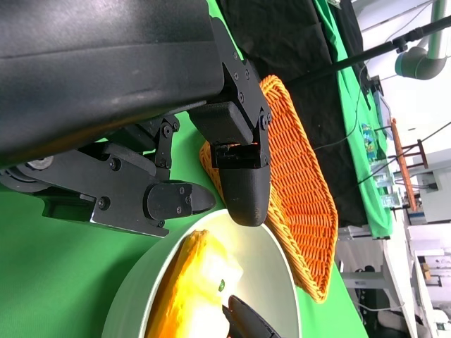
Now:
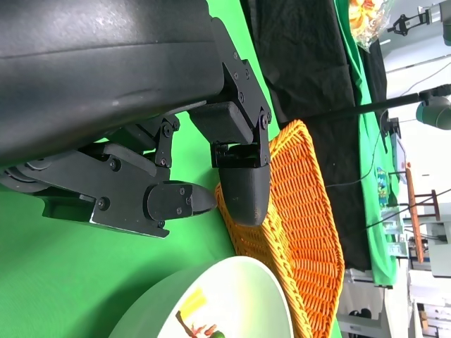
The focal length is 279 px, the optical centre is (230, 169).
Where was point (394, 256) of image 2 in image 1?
[389, 208]
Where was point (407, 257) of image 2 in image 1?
[401, 207]
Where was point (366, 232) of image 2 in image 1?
[359, 188]
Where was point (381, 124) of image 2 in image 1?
[361, 81]
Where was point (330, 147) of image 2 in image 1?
[313, 109]
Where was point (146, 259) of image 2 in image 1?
hidden
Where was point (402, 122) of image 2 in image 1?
[383, 79]
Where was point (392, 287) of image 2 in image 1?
[389, 237]
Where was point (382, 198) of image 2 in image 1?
[370, 153]
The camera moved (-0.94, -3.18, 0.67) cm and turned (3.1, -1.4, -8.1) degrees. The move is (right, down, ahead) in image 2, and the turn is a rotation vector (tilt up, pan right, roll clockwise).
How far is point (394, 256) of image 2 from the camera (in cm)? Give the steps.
Same point in image 1: (389, 208)
Lens distortion: small
Corrected for the turn = (389, 208) rotated by (-3.1, 1.4, 8.1) degrees = (392, 247)
Shift in y = 247 − 256 = -9 px, too small to triangulate
Depth by eye ≈ 97.2 cm
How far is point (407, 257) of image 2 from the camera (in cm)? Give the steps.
Same point in image 1: (401, 207)
Lens distortion: small
Corrected for the turn = (401, 207) rotated by (-3.1, 1.4, 8.1) degrees = (404, 248)
Shift in y = 248 − 257 = -9 px, too small to triangulate
Depth by eye ≈ 96.2 cm
